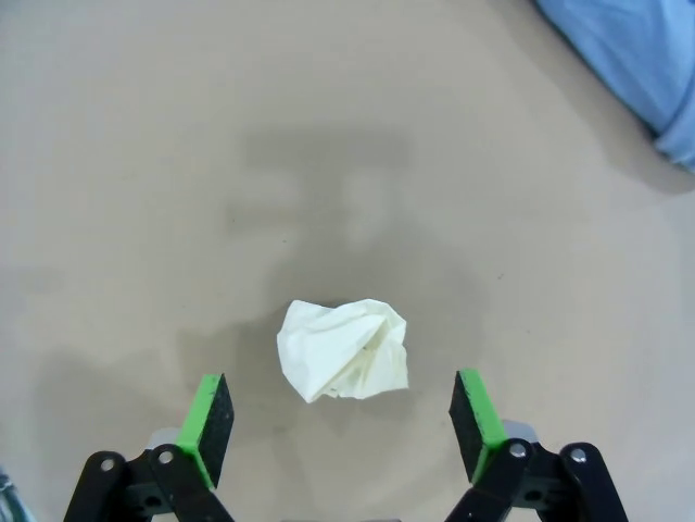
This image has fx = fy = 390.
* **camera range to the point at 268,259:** 18.2 cm
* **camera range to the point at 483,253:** 19.0 cm
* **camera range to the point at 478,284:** 19.2 cm
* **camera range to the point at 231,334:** 18.5 cm
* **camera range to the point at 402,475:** 20.5 cm
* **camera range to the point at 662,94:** 15.0 cm
